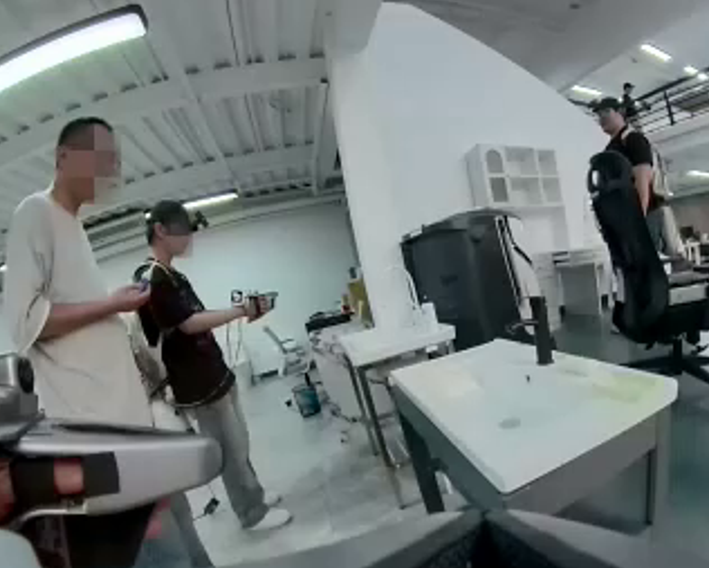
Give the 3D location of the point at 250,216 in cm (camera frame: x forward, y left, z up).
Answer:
(525.7, 152.9, 97.9)

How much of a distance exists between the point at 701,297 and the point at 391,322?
1723 mm

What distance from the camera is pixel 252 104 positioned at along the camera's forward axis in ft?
10.370

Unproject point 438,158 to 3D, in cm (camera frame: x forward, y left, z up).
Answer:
(303.4, -70.4, 116.5)

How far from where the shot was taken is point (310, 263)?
524.9 centimetres

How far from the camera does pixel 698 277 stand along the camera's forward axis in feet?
3.130

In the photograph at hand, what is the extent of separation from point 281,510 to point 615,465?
1.767m

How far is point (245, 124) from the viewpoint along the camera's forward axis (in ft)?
11.486

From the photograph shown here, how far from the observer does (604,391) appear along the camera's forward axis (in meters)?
0.466

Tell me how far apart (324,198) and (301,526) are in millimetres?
4469

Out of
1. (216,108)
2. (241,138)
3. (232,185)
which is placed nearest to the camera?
(216,108)

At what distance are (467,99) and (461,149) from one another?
569 mm

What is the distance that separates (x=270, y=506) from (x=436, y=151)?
9.859 ft

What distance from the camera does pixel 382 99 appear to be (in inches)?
114.54

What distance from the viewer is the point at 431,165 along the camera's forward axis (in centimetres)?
301.4

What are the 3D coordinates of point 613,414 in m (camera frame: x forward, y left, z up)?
(0.407, -0.407, -0.205)

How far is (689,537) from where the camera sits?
389mm

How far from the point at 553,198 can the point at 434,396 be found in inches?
126.43

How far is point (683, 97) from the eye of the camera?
3809 millimetres

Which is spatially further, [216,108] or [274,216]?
[274,216]

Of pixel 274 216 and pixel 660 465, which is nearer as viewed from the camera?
pixel 660 465

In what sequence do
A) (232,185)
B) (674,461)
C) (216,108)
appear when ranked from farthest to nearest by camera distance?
(232,185)
(216,108)
(674,461)
